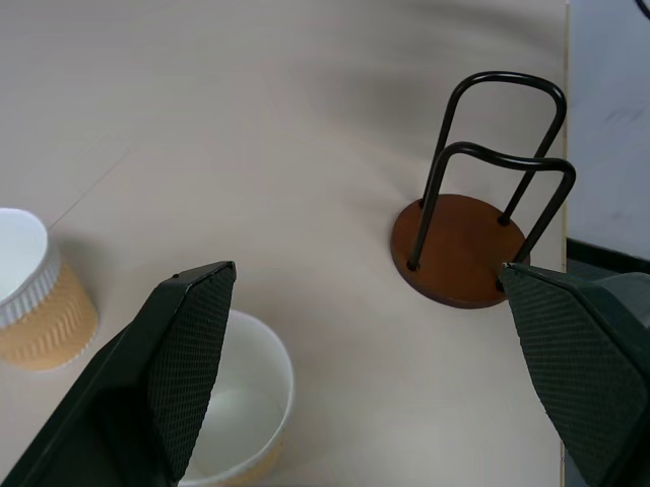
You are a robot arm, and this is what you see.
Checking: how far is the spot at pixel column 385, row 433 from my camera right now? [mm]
238 millimetres
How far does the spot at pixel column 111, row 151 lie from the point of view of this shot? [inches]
15.3 inches
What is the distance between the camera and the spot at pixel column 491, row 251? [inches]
11.9 inches
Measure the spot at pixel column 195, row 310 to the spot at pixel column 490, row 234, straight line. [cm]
27.9 centimetres
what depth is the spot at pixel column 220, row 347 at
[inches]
3.8 inches
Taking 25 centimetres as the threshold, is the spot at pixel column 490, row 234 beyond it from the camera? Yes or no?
yes
